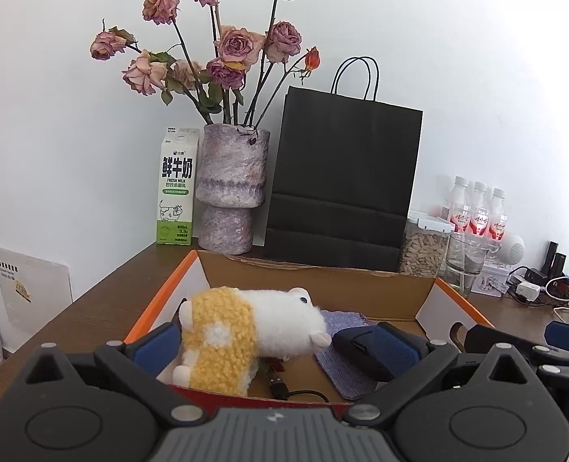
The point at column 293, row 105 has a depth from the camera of 0.512 m.
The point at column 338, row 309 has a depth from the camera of 0.383 m.
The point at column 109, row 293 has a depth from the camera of 0.359 m.
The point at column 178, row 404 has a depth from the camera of 0.058 m.
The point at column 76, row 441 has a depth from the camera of 0.037 m.
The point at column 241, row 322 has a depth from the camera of 0.210 m.
